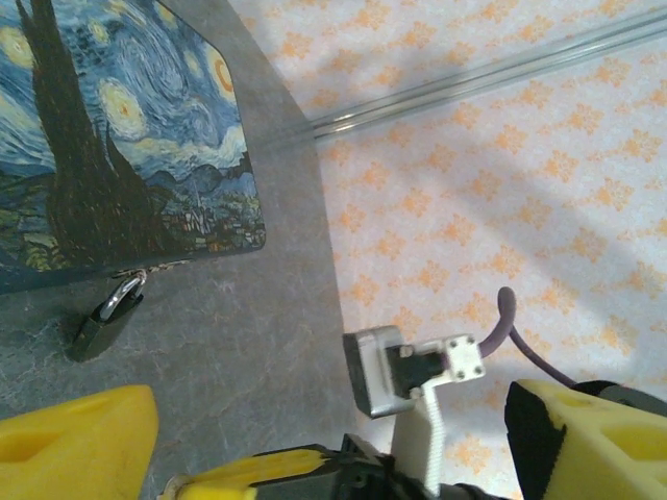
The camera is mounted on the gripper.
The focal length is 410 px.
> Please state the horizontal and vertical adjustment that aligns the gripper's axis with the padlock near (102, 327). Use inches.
4.1 inches left, 1.5 inches down
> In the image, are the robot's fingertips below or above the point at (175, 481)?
above
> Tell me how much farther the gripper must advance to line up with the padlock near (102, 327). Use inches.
3.1 inches
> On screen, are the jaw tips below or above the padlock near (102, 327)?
below
